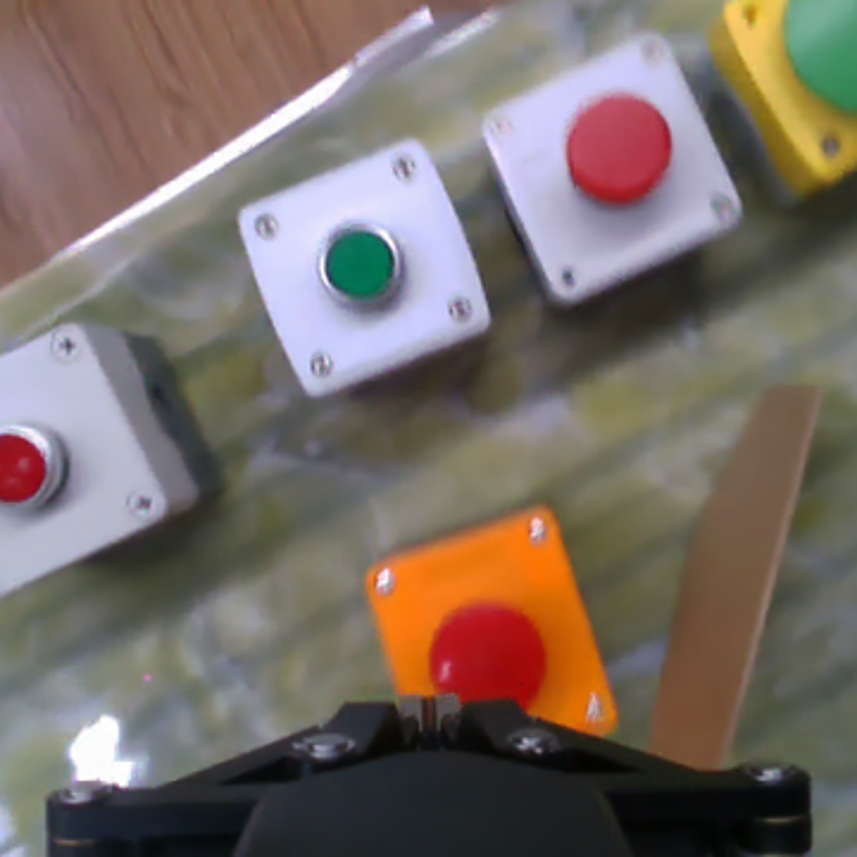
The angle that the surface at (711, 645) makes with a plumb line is 6°.
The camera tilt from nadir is 4°.
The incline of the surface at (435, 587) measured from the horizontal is 4°.
